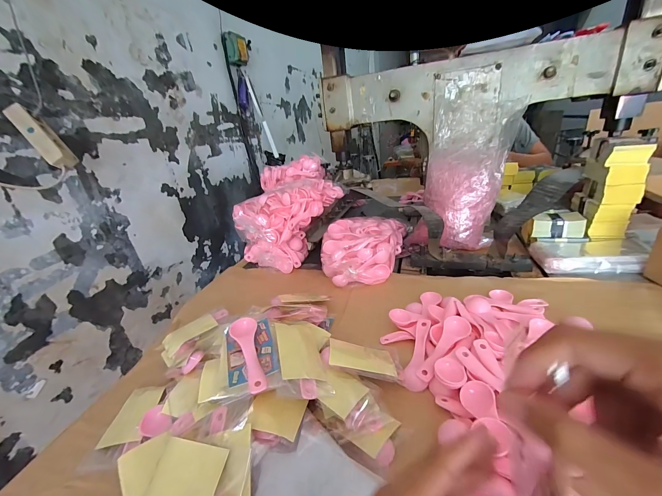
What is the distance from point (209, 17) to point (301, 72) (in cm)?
86.3

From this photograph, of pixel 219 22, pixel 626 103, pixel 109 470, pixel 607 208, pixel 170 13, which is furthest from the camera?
pixel 219 22

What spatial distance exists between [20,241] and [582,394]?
3.394 feet

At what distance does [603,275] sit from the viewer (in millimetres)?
541

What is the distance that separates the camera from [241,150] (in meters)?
1.430

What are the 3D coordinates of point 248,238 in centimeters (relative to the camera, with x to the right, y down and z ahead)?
(-19.5, -2.3, 66.9)

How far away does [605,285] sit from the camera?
50.7 cm

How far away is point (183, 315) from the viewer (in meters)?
0.585

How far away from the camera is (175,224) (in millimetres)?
1090

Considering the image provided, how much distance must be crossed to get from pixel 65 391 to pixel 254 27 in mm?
1678

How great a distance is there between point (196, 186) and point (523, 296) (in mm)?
1184

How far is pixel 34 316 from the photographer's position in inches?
28.54

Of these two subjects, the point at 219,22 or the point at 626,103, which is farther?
the point at 219,22

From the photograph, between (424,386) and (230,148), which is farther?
(230,148)

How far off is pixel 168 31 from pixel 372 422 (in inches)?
53.75

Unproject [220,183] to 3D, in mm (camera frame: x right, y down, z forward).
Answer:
(-508, -299, 1308)

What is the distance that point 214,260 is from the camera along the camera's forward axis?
1292 mm

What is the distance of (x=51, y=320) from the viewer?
2.481 ft

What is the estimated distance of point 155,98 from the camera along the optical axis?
3.263ft

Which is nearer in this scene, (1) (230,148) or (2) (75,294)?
(2) (75,294)

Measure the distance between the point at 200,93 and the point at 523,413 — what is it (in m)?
1.420

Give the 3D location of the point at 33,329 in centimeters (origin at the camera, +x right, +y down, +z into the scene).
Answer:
(-75.7, 20.8, 72.1)

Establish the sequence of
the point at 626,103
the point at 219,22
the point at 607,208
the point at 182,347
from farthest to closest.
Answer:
the point at 219,22 → the point at 626,103 → the point at 607,208 → the point at 182,347
